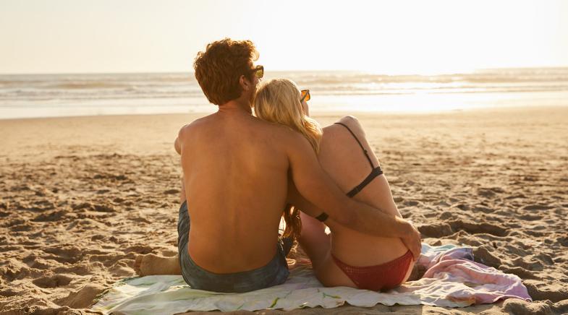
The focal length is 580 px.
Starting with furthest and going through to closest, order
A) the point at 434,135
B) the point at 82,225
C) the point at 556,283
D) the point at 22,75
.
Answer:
the point at 22,75 → the point at 434,135 → the point at 82,225 → the point at 556,283

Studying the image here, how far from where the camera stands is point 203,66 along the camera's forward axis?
2830 millimetres

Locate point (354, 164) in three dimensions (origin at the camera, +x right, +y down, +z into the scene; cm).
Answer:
(37, 4, 304)

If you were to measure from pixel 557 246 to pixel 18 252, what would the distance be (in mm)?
4232

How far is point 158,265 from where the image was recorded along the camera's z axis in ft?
12.6

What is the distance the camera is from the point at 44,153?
31.1ft

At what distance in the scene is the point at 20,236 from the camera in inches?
200

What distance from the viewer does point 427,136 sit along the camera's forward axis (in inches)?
437

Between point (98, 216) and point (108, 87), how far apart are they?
26.1 metres

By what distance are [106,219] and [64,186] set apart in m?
1.70

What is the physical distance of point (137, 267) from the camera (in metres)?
3.93

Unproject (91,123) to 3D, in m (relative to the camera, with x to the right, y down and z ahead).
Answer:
(-4.61, -0.82, 13.88)

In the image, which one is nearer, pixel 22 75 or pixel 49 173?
pixel 49 173

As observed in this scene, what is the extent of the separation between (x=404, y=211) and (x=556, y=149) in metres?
4.63

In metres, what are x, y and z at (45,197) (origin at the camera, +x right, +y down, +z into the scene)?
(-2.66, 0.45, 6.46)

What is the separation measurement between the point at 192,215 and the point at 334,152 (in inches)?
32.3

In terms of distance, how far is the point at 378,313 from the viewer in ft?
9.64

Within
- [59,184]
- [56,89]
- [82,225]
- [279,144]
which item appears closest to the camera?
[279,144]

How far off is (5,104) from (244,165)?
20965 millimetres

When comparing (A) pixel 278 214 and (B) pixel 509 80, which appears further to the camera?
(B) pixel 509 80

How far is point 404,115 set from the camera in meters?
15.6

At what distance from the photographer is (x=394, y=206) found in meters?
3.22

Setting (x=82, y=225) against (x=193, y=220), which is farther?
(x=82, y=225)
